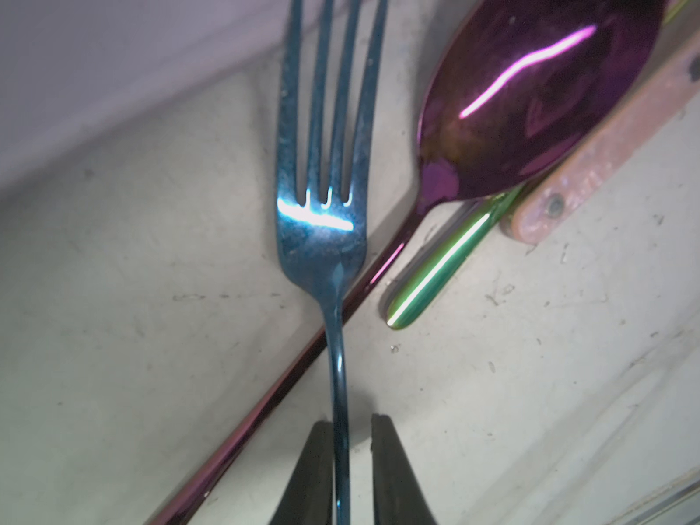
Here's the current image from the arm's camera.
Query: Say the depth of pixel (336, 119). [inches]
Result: 2.6 inches
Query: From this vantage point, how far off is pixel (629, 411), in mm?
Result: 128 millimetres
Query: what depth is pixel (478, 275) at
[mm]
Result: 89 millimetres
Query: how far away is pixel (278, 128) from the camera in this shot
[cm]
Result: 6.3 centimetres
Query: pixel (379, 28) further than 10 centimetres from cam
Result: nope
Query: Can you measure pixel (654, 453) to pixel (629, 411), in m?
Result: 0.036 metres
